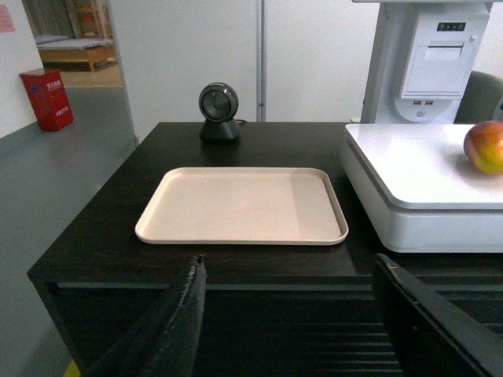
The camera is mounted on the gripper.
In which direction and by how much should the end effector translate sideways to align with the mango, in cm? Format: JSON Positive means right.

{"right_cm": 28.2}

fingertips to the mango, forward component along the gripper's axis only, in cm? Format: JSON

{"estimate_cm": 30.2}

